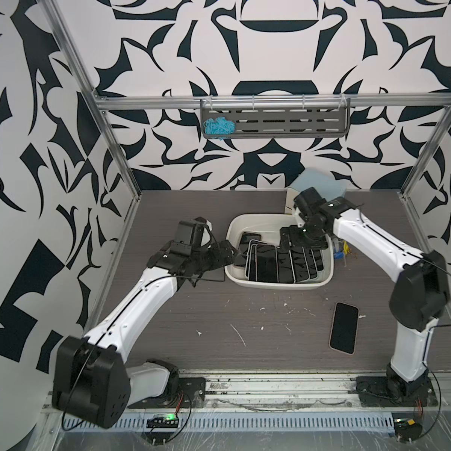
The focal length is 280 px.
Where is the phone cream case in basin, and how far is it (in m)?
(265, 272), 0.934 m
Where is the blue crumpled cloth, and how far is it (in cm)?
(220, 127), 92.2 cm
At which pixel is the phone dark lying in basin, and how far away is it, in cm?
(240, 253), 100.9 cm
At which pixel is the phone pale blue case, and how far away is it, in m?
(303, 270), 0.952 m
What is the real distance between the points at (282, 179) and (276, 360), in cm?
69.9
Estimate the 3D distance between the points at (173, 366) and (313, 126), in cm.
82.1
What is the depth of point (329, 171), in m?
1.194
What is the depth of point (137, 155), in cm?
112.4
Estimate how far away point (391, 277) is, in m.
0.539
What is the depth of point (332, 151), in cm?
112.3
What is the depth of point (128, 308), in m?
0.481
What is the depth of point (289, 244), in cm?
80.2
